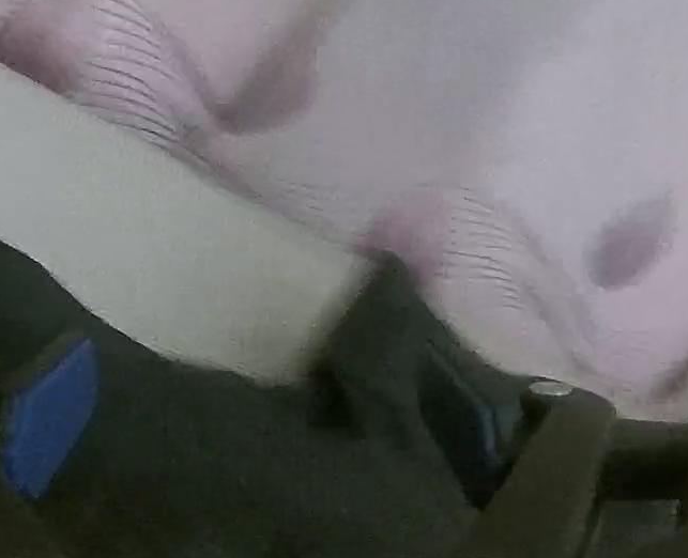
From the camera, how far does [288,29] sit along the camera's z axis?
0.424 meters

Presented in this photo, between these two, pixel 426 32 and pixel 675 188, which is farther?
pixel 675 188

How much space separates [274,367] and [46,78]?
22.7 cm

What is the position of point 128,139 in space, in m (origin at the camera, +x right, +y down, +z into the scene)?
(-0.118, -0.076, 0.426)

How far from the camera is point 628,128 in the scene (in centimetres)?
49.5

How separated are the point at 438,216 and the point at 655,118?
0.522 ft

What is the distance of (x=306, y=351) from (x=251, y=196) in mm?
142

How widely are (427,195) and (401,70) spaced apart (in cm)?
9.6

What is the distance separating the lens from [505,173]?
0.505 m

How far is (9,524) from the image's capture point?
0.069 meters

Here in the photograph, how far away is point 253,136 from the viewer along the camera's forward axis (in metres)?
0.460

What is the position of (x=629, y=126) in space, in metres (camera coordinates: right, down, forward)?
(0.187, -0.094, 0.493)

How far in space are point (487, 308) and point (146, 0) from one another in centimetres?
31.5

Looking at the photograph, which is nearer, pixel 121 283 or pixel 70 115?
pixel 121 283

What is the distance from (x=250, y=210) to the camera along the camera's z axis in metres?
0.448

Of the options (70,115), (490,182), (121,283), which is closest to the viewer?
(121,283)

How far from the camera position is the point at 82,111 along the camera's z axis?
42.0 centimetres

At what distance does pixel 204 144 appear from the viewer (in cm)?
46.3

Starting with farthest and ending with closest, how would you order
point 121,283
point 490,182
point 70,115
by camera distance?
1. point 490,182
2. point 70,115
3. point 121,283

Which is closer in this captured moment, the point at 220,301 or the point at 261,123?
the point at 220,301

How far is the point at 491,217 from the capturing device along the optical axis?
1.732ft

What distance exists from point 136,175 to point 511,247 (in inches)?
10.48

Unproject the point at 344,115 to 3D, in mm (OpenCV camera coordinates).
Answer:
(0, -94, 456)
